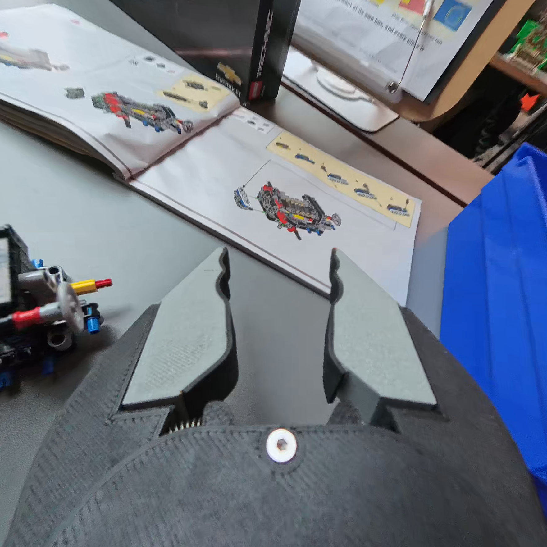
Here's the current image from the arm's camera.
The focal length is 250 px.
closer one? the spot at pixel (7, 36) / the spot at pixel (531, 17) Answer: the spot at pixel (7, 36)
Estimate the camera's range to the spot at pixel (340, 169). Answer: 30.7 cm
Let me know the depth of the spot at pixel (281, 277). Answer: 20.5 cm
Please determine how far apart the spot at pixel (259, 364) and the spot at pixel (383, 354) are. Answer: 10.7 cm
Who's farther from the camera here, the spot at pixel (259, 364) or the spot at pixel (383, 354)? Answer: the spot at pixel (259, 364)
How far off is the spot at pixel (63, 393) from whoever took this picture? Answer: 13.2 cm
